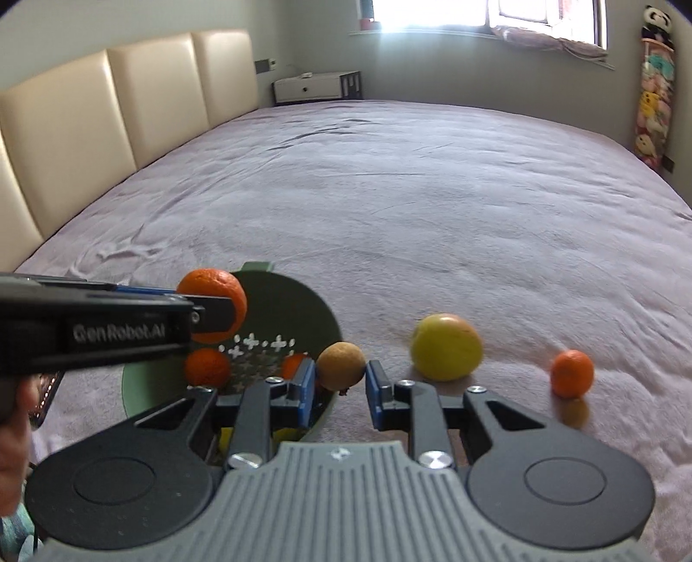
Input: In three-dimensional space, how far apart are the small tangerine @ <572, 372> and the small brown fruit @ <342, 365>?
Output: 23.3 cm
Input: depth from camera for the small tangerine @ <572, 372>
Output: 23.2 cm
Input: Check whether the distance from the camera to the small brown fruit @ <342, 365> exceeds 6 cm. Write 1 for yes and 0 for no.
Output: 1
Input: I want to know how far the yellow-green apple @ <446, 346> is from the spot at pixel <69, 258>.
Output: 79.9 cm
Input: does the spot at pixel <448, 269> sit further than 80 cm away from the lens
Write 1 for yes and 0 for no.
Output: 0
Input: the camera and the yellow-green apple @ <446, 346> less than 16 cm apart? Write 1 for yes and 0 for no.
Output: 0
